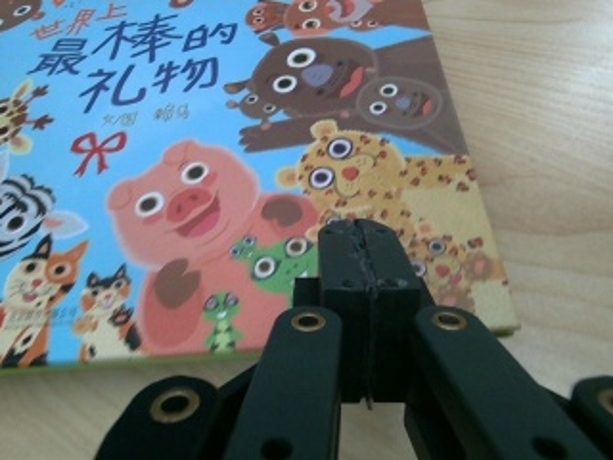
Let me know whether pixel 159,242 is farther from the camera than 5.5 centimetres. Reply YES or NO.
YES

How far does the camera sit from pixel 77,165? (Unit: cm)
around 15.6 centimetres

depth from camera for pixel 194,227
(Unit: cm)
around 13.2 centimetres

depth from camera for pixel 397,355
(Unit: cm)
around 7.6 centimetres

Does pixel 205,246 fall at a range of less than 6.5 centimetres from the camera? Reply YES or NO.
NO

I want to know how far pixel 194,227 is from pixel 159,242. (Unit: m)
around 0.012 metres

